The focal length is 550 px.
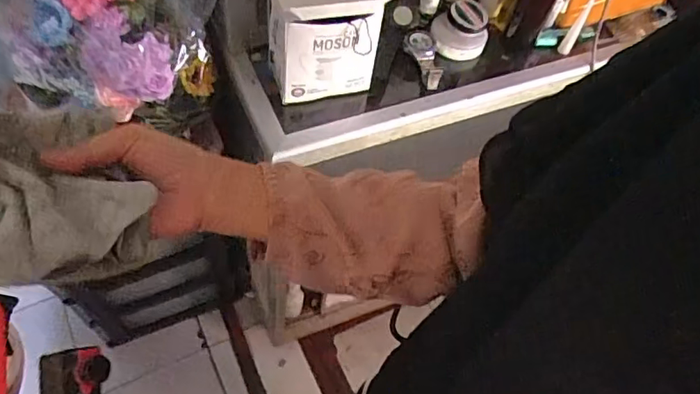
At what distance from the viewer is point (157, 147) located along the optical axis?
0.370 meters

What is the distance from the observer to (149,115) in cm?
74.4

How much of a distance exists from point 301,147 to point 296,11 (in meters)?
0.178

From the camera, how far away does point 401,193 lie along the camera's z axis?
0.437 metres

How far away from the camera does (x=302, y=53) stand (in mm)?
664

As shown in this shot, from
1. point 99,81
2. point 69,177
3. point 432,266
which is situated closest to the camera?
point 69,177

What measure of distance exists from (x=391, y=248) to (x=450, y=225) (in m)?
0.051

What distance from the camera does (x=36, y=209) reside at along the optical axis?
29.4 centimetres

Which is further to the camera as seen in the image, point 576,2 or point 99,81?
point 576,2

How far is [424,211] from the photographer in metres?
0.434

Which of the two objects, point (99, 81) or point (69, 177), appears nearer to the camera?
point (69, 177)

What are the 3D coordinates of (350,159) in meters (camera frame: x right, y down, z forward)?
(0.000, -0.052, 0.762)

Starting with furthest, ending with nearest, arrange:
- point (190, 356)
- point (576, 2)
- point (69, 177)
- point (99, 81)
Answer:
point (190, 356), point (576, 2), point (99, 81), point (69, 177)

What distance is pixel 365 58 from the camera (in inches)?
27.08

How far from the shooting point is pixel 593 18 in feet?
2.795

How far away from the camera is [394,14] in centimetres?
82.8

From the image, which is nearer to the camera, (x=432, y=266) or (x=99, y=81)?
(x=432, y=266)

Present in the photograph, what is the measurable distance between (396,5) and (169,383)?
3.648 feet

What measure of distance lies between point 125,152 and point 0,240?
0.095 m

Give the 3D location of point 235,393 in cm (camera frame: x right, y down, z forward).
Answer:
(-31.1, 52.9, 148.1)

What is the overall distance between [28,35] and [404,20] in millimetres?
510

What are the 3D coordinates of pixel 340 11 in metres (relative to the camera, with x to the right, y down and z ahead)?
(-0.012, -0.209, 0.616)

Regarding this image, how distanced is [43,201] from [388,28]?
24.63 inches
